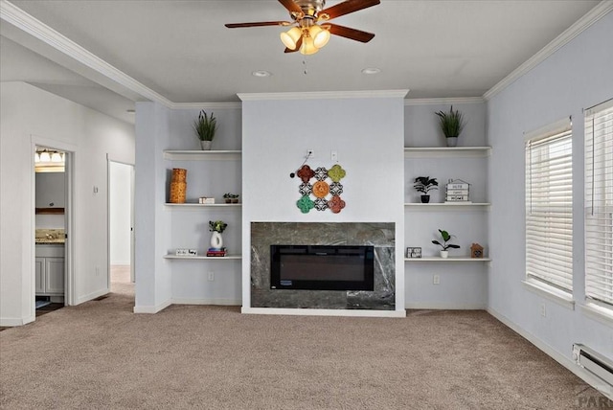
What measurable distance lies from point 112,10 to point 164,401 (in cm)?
265

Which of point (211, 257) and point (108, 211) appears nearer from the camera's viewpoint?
point (211, 257)

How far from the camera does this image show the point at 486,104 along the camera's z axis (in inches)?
213

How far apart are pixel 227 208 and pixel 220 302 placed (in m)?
1.22

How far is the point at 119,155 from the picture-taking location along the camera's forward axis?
6.86 m

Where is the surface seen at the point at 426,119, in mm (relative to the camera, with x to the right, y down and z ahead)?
(1510, -1077, 5562)

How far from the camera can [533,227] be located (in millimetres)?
4082

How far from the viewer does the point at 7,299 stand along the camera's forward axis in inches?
191

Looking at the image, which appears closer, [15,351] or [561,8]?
[561,8]

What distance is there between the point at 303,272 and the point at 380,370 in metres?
1.99

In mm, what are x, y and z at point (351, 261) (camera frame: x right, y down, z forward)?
(536, 671, 5215)

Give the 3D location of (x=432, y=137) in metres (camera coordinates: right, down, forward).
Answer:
(1.58, -0.85, 5.55)

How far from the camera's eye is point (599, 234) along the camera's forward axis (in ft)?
10.2

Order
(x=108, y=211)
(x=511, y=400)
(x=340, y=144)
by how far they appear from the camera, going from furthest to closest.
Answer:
1. (x=108, y=211)
2. (x=340, y=144)
3. (x=511, y=400)

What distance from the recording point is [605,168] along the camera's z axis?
3.04 metres

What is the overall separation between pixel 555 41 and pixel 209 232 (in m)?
4.30

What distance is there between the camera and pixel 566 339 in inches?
136

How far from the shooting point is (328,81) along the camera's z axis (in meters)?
4.78

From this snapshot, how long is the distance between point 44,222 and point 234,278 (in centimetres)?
299

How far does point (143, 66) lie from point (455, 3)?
286 centimetres

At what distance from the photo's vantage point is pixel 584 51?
10.5 feet

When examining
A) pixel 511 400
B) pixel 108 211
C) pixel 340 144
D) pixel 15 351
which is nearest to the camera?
pixel 511 400

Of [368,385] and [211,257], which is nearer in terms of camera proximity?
[368,385]
